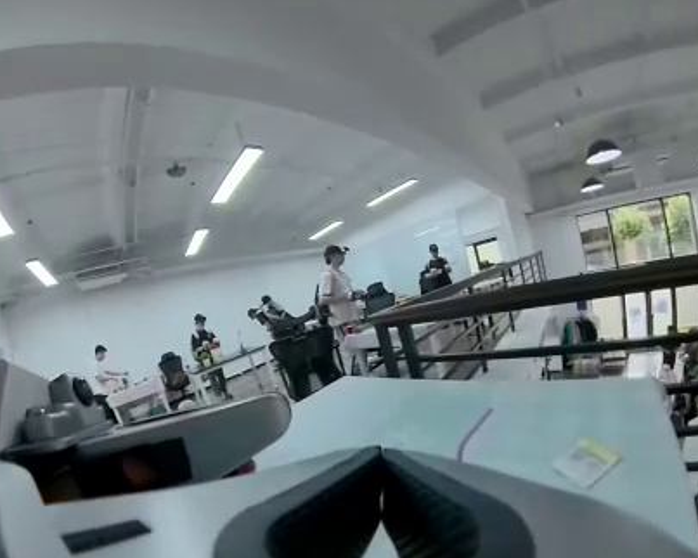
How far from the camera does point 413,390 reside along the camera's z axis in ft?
2.815

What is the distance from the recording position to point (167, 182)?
346.6 cm

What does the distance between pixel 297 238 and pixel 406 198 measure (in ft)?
9.120

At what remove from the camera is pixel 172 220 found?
4.517 m

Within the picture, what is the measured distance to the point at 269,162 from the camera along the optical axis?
407.8cm

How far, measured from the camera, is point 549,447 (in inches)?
13.45

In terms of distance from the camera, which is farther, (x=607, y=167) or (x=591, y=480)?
(x=607, y=167)

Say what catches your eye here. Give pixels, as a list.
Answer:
- straw (470,434)

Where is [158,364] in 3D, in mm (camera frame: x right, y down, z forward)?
(-3837, 1540, 4521)

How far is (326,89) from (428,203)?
448.6 centimetres

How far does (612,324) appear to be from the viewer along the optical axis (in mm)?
4803

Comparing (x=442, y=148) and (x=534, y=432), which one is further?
(x=442, y=148)

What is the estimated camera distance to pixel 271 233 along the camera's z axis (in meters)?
6.278

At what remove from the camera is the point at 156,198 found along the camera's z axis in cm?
367.1

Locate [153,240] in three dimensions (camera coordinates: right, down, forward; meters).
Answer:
(-3.917, -0.888, 4.788)

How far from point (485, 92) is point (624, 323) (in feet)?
21.498

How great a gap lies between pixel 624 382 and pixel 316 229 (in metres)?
6.621

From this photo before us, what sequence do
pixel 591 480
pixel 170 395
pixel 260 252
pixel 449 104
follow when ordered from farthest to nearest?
pixel 260 252
pixel 170 395
pixel 449 104
pixel 591 480
